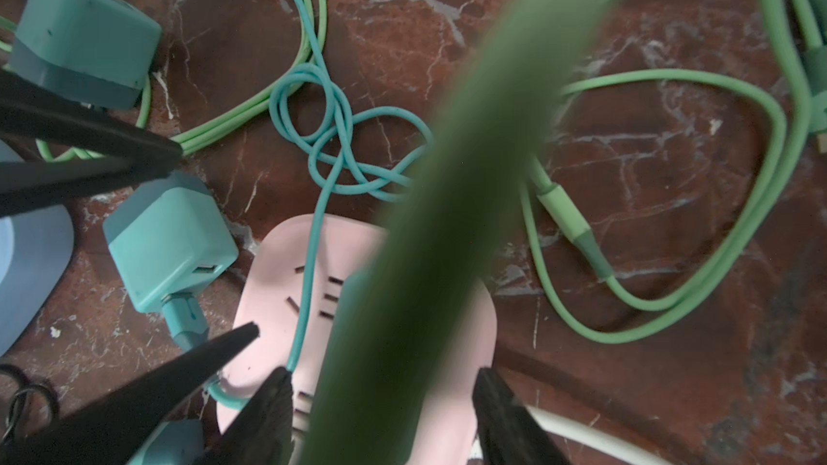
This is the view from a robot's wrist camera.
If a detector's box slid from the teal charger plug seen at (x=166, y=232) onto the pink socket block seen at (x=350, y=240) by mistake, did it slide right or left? Right.
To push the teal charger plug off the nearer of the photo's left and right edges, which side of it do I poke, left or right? Right.
